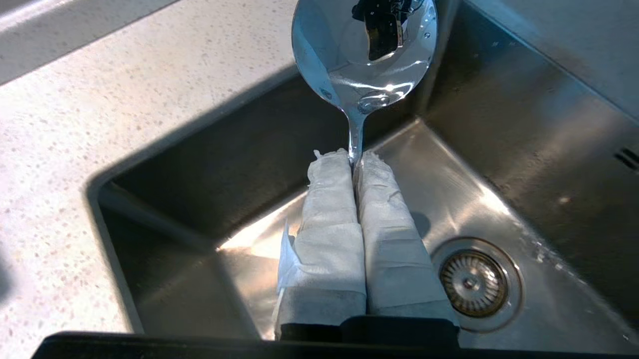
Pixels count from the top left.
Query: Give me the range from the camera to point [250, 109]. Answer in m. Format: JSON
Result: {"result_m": 0.309}
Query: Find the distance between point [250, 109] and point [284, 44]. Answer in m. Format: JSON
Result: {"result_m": 0.071}
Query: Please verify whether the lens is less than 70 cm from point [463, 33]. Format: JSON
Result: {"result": true}
